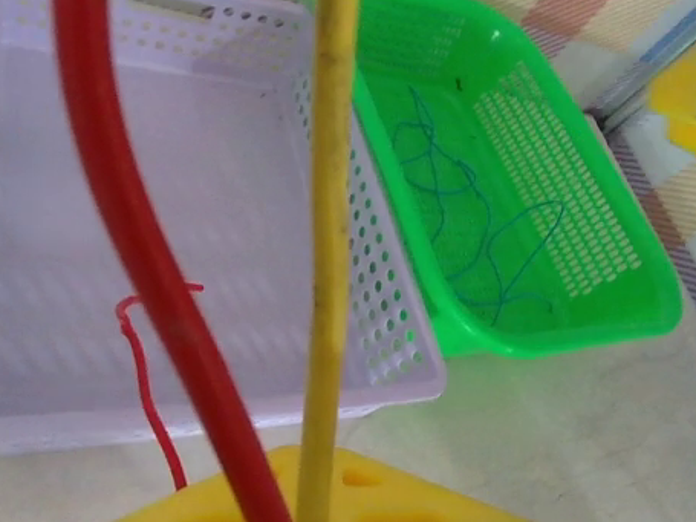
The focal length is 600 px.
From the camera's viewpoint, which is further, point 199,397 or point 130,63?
point 130,63

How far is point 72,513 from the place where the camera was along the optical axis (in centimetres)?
30.3

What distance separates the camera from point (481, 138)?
0.65 m

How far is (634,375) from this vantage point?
58.5 cm

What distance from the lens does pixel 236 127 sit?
49.8cm

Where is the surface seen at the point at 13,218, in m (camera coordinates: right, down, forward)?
(-0.212, -0.027, 0.364)

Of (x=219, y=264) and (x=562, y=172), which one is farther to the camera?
(x=562, y=172)

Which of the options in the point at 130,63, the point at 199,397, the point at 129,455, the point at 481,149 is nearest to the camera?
the point at 199,397

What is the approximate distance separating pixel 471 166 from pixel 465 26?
0.14 meters

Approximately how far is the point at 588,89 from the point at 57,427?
79.9 cm

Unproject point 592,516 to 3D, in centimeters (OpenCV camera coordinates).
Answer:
(18.6, 19.5, 47.2)

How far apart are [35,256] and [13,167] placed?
69 mm

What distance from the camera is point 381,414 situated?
16.80 inches

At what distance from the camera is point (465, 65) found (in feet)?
2.15

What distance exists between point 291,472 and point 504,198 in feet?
1.87

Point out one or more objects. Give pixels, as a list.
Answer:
- red cable (113, 189)
- yellow cable (331, 189)

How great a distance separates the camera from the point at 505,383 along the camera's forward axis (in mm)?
499

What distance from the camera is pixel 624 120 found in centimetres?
86.6
